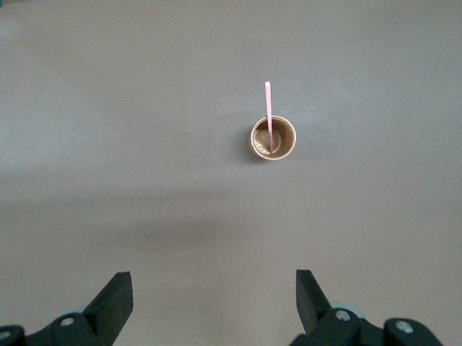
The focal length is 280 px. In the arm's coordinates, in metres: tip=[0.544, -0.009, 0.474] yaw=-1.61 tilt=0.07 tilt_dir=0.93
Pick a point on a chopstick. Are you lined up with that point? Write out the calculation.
Chopstick: pixel (268, 116)
Spot straight below the gripper: (237, 183)
Offset right in the image ≈ 0.062 m
Offset up in the image ≈ 0.137 m
Image right, in the arm's axes = (cos(yaw), sin(yaw)) = (cos(-1.61), sin(-1.61)) = (-0.039, -0.999)
Image up, in the arm's axes = (-sin(yaw), cos(yaw)) = (0.999, -0.039)
Move = offset right · image right + offset up · image up = 0.062 · (-0.039, -0.999) + 0.137 · (0.999, -0.039) = (0.134, -0.067) m
Goal = tip + move = (0.544, -0.009) + (0.134, -0.067) = (0.678, -0.076) m
Length of the move = √(0.134² + (-0.067)²) = 0.150 m
Lined up (within 0.02 m)? 0.150 ≥ 0.02, so no
